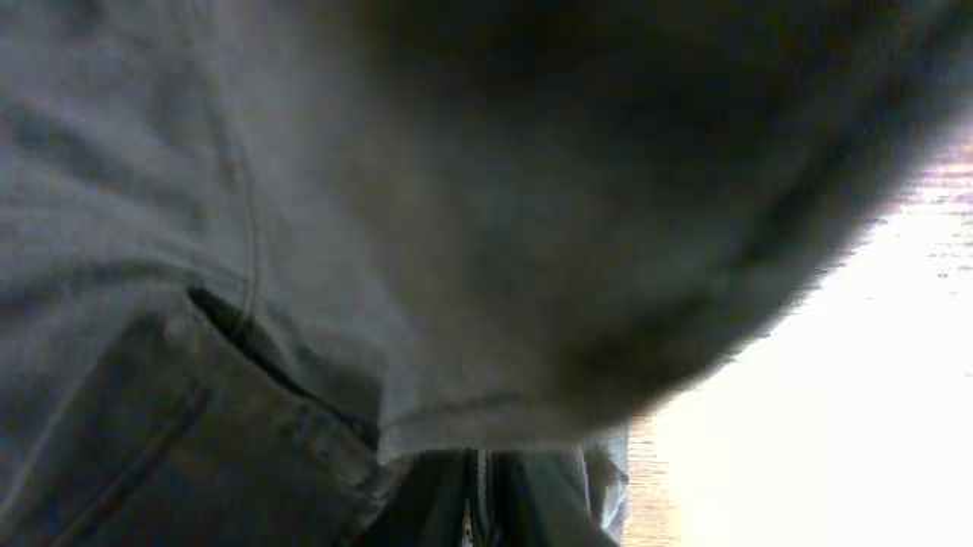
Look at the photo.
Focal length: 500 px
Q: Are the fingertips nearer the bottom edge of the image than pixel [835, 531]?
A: No.
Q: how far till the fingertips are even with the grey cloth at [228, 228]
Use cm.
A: 4.3 cm forward.
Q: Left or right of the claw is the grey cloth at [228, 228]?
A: My answer: left.
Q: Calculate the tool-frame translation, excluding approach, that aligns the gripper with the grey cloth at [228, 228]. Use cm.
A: It's 6.3 cm left and 3.0 cm up.
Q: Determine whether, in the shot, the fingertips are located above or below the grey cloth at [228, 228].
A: In the shot, the fingertips are below the grey cloth at [228, 228].
